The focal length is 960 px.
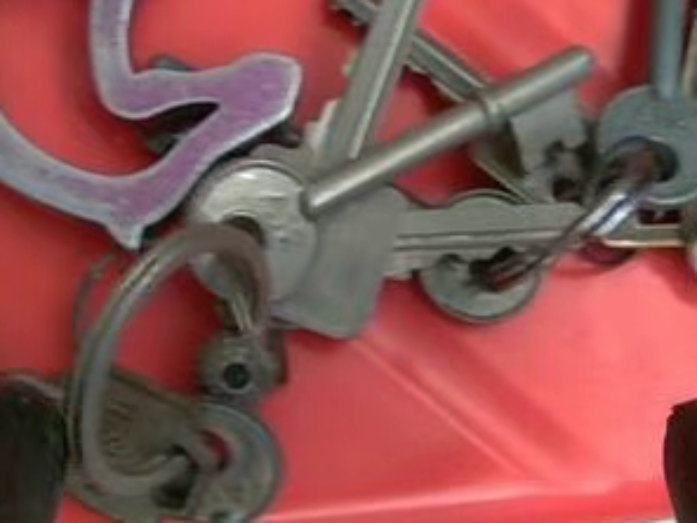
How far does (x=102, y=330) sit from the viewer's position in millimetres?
104

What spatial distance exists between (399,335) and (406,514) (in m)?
0.026

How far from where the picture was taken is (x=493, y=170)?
0.442 feet

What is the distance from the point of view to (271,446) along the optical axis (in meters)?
0.115

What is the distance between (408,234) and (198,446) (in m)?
0.039

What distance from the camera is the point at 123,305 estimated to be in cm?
10.5

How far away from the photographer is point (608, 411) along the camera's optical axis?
14.1 cm

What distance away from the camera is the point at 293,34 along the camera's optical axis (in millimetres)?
134

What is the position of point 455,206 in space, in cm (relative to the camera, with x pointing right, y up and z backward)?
(1.4, 0.7, -13.0)

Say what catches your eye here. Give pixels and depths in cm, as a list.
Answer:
- keys [500, 177]: 13.5 cm
- purple tag [62, 50]: 12.6 cm

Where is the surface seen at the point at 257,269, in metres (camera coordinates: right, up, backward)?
(-0.011, -0.001, -0.112)

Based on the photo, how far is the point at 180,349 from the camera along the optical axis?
0.122m

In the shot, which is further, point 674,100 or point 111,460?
point 674,100

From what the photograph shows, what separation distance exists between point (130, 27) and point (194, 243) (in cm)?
3.4

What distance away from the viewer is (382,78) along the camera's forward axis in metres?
0.126

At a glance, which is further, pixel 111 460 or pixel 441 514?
pixel 441 514

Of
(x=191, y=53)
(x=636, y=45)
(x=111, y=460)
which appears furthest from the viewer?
(x=636, y=45)
